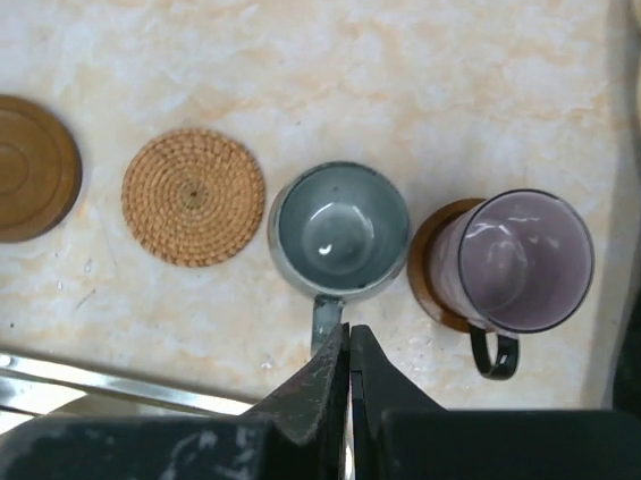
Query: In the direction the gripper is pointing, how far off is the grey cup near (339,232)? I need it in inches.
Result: 6.5 inches
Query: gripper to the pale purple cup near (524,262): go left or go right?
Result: Right
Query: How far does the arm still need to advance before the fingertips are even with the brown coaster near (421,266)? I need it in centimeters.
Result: 14.8 centimeters
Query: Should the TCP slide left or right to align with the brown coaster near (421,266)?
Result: Right
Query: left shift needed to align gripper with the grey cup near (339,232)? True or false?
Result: True
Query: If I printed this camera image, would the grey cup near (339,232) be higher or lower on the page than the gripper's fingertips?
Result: Higher
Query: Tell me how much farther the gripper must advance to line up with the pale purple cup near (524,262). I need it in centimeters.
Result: 14.9 centimeters
